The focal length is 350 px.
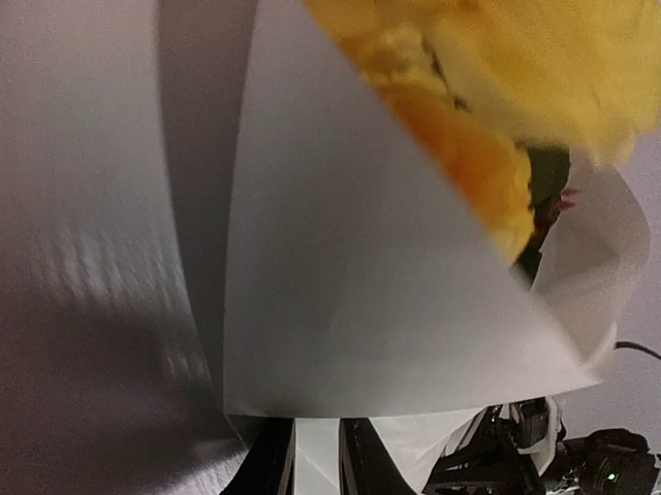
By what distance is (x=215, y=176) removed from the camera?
6.2 cm

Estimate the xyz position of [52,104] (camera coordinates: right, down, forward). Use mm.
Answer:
(-39, -20, 38)

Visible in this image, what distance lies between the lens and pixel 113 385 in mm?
54

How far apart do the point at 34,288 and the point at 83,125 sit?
0.085 feet

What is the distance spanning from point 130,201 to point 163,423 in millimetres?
47

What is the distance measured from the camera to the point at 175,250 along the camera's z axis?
0.059 m

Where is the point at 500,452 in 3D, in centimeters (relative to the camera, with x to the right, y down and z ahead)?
(16.3, 19.2, 25.2)

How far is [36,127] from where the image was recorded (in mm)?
37

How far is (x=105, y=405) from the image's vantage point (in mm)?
53

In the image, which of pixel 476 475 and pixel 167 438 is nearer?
pixel 167 438

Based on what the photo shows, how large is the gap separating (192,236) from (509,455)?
12.72 inches

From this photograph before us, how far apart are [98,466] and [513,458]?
1.045 ft

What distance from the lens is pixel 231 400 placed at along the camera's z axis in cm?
7.4

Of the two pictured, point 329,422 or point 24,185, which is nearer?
point 24,185

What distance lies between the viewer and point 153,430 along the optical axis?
0.061m

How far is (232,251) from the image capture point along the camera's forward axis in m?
0.068

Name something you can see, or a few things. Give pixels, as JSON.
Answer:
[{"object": "flowers", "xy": [515, 53]}, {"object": "paper", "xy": [362, 309]}]

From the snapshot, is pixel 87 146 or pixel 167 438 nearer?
pixel 87 146
